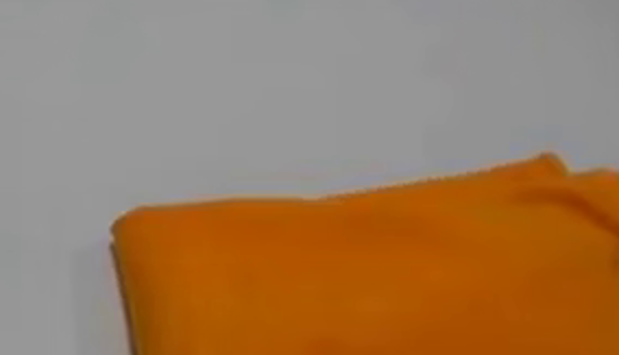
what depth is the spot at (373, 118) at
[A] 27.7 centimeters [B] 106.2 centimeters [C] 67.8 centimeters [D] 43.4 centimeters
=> D
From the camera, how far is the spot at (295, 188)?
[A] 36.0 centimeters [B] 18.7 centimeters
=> A
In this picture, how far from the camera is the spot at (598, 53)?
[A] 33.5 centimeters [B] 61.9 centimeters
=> B
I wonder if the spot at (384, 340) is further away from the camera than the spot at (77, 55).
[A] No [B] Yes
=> A
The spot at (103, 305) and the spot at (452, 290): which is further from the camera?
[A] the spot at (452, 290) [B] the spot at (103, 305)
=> A
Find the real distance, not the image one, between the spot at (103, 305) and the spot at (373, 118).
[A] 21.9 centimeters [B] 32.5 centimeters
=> A
